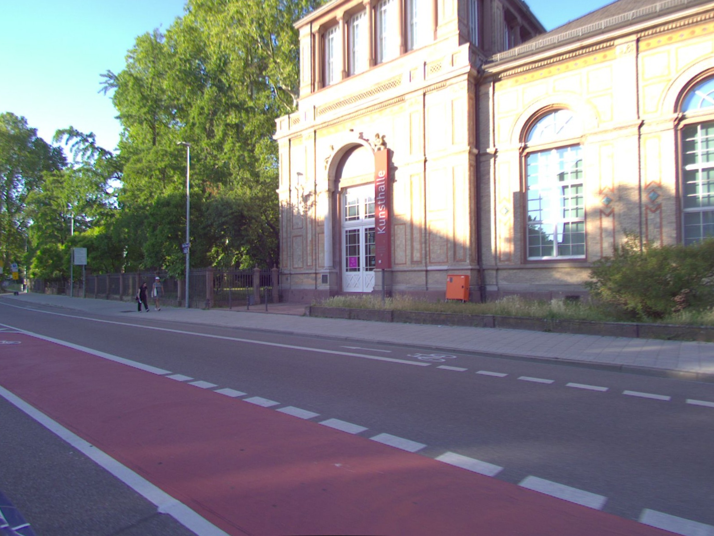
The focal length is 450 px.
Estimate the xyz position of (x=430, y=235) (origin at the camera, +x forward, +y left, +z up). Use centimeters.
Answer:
(1946, -317, 137)

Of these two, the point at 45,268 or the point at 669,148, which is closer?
the point at 669,148

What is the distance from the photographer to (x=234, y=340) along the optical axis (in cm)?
1201

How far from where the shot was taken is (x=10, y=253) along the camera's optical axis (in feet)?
231

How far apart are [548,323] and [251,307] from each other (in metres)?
16.0

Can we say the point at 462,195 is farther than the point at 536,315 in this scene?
Yes

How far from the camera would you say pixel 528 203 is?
714 inches

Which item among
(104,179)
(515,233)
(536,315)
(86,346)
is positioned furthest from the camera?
(104,179)

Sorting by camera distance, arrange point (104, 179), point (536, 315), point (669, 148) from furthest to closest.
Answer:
point (104, 179) > point (669, 148) > point (536, 315)

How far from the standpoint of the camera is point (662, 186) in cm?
1522

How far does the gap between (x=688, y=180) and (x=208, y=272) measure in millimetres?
22470

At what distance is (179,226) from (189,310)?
476 cm

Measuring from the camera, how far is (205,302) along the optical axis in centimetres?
2223

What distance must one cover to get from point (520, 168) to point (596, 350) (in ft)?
35.3

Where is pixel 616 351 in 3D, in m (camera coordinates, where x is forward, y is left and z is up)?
(8.78, -4.97, -1.56)

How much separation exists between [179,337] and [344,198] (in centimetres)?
1267

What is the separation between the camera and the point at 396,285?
20.5 m

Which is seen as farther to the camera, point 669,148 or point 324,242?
point 324,242

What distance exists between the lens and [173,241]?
24598mm

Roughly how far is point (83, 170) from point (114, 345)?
2732cm

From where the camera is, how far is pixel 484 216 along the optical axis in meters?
18.6

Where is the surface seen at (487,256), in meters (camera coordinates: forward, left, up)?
(18.54, -5.36, 0.46)

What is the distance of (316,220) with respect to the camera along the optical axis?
24032 mm
